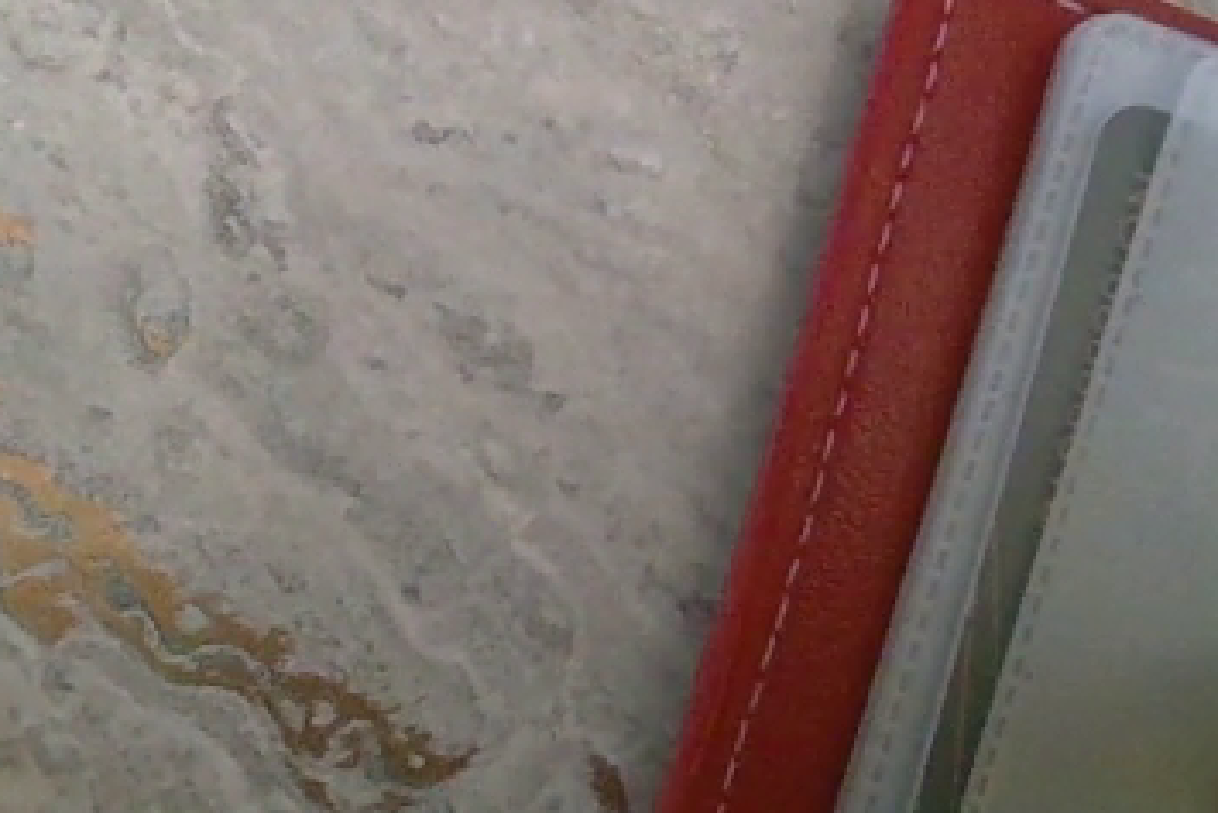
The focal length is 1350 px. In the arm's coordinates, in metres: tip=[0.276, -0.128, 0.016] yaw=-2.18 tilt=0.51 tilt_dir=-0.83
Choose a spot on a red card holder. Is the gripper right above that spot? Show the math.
Red card holder: pixel (986, 15)
Where the gripper would land: (566, 733)
Offset right in the image ~ 0.031 m
Offset up in the image ~ 0.052 m
Image right, in the arm's axes = (cos(yaw), sin(yaw)) = (cos(-2.18), sin(-2.18)) = (-0.572, -0.820)
Image up, in the arm's axes = (-sin(yaw), cos(yaw)) = (0.820, -0.572)
Move = offset right * image right + offset up * image up = 0.031 * (-0.572, -0.820) + 0.052 * (0.820, -0.572) = (0.025, -0.055) m
New position = tip + move = (0.276, -0.128) + (0.025, -0.055) = (0.301, -0.183) m
Length of the move = sqrt(0.025**2 + (-0.055)**2) = 0.060 m
Lined up (within 0.02 m)? 0.060 >= 0.02, so no
